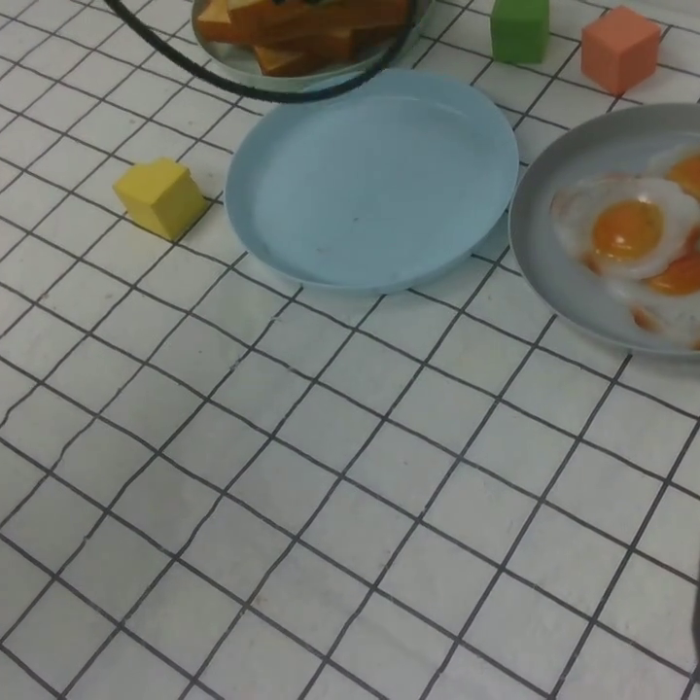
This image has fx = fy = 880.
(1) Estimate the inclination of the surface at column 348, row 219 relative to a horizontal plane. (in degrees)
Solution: Approx. 0 degrees
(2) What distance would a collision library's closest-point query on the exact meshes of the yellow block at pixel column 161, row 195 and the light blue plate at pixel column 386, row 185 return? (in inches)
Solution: Approx. 0.7 in
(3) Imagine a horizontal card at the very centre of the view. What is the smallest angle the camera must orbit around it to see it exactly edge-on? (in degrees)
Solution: Approx. 54 degrees
